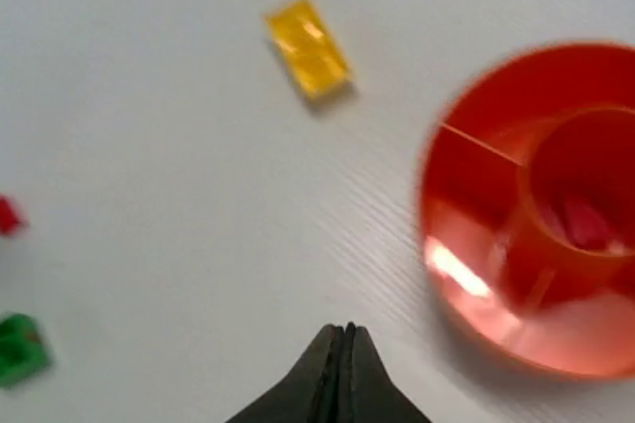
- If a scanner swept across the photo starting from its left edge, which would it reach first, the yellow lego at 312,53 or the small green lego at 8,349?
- The small green lego.
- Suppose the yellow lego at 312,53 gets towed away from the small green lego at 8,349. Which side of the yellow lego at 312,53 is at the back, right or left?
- Left.
